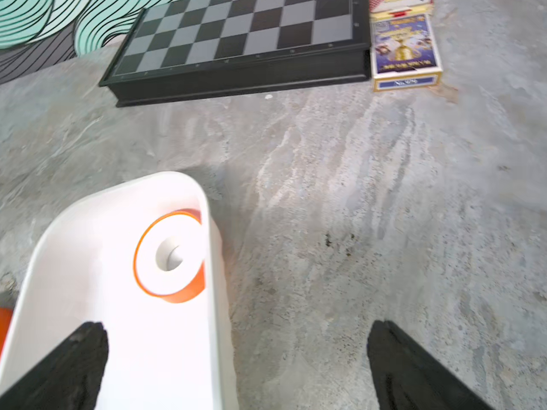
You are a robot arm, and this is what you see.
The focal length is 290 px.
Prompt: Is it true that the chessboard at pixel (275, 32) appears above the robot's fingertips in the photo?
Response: yes

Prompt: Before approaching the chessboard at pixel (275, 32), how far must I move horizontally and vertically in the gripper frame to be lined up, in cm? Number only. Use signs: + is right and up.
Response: 4.8, 7.4

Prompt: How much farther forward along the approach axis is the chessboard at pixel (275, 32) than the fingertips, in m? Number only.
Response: 0.315

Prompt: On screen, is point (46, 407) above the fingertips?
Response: no

